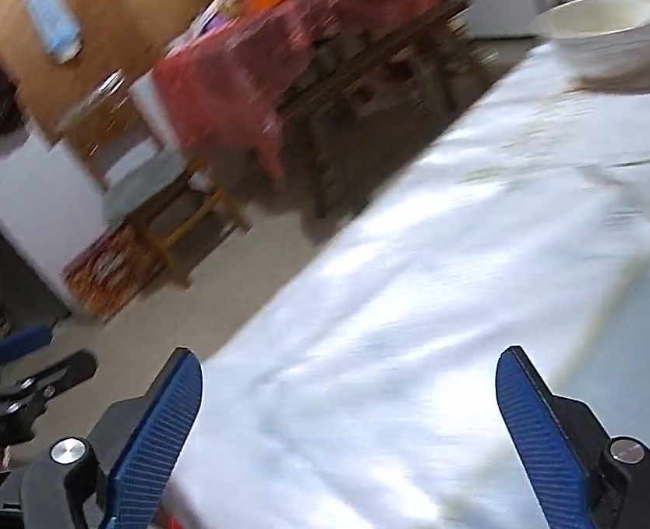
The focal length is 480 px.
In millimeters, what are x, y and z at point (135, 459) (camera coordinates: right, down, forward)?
(-36, 37, 80)

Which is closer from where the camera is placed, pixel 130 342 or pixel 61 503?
pixel 61 503

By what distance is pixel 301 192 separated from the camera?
2068mm

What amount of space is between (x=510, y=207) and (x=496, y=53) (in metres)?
2.311

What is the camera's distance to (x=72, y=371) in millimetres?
254

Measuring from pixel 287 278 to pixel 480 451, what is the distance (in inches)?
57.88

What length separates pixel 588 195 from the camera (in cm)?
26.0

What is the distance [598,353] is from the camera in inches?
7.43

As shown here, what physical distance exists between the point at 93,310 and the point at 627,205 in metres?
2.164

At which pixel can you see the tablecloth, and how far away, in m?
[427,363], 0.235 m

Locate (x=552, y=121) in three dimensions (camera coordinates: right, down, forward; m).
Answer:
(0.179, -0.111, 0.336)

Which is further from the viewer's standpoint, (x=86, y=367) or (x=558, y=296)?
(x=86, y=367)

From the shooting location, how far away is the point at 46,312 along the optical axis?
2.257 metres

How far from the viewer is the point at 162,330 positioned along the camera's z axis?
178.9 centimetres

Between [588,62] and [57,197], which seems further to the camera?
[57,197]

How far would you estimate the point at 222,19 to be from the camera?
1.702 meters

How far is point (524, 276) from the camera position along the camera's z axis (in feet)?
0.795

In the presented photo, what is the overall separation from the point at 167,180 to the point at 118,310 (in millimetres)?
747
